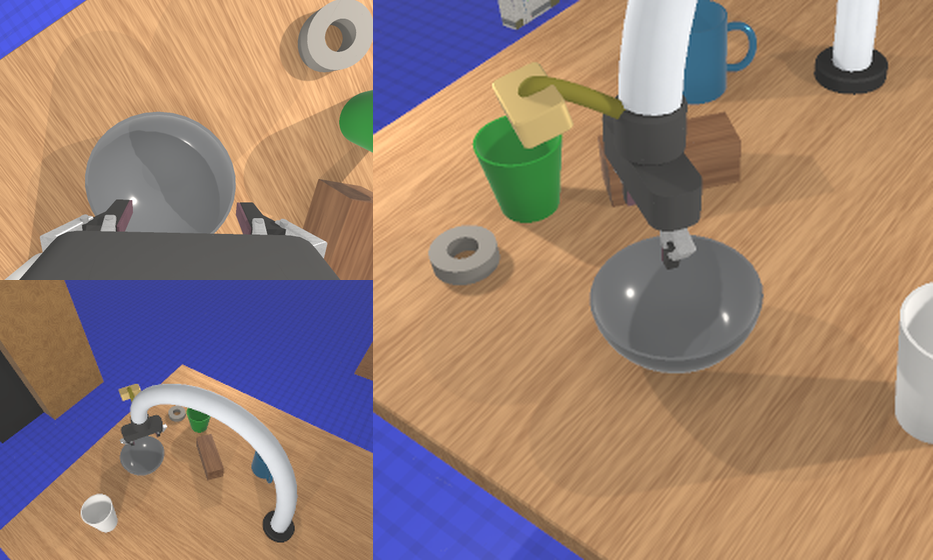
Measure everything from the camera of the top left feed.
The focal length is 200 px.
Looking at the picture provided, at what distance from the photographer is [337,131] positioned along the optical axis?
25.2 centimetres

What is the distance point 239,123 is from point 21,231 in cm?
32.8

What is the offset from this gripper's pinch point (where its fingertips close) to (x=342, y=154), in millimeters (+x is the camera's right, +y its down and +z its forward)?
(197, -31, 108)

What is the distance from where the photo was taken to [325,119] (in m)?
0.249

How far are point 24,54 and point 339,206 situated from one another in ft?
1.291

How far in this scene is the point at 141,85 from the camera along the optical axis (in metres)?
0.242

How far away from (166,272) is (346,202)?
22.8 centimetres

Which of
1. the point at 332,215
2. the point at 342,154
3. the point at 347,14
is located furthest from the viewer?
the point at 342,154

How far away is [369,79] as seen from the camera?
239mm

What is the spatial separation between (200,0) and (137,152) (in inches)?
7.32

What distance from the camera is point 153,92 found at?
244 millimetres

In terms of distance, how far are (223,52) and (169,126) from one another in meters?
0.106

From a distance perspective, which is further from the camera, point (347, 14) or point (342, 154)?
point (342, 154)

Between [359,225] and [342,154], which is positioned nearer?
[359,225]

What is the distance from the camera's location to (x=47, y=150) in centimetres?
25.9

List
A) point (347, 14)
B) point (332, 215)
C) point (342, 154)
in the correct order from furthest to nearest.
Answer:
point (342, 154) > point (332, 215) > point (347, 14)

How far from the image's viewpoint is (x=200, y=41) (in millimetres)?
232

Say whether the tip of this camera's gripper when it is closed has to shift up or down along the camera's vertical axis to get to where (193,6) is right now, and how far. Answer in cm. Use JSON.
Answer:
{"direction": "up", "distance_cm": 19.6}

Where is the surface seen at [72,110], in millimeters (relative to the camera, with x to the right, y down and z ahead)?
(-138, -36, 249)

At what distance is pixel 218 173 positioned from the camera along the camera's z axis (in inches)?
9.17

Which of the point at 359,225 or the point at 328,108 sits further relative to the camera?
the point at 328,108

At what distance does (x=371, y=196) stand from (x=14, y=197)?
43.9cm

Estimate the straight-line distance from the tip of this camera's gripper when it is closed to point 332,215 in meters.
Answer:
0.189

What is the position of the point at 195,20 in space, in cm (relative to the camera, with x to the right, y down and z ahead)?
(1.0, -13.3, 22.8)

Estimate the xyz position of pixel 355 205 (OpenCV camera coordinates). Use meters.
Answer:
(0.173, 0.067, 0.210)

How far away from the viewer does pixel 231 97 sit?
0.244 m
